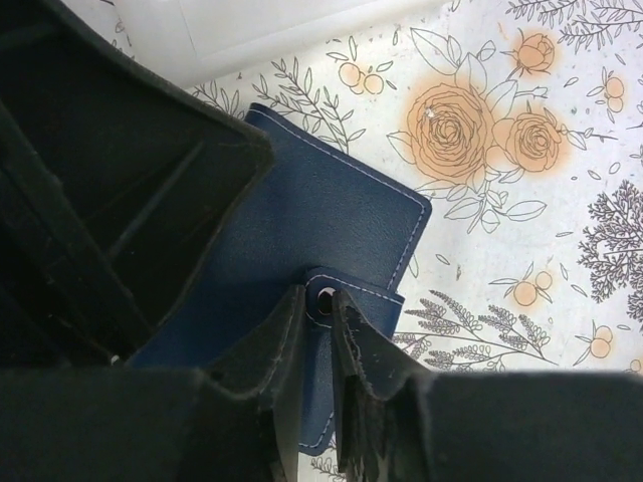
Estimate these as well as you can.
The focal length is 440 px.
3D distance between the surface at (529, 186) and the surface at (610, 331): 3 inches.
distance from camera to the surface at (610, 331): 8 inches.
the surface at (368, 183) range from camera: 7 inches.
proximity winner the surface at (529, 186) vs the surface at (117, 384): The surface at (117, 384).
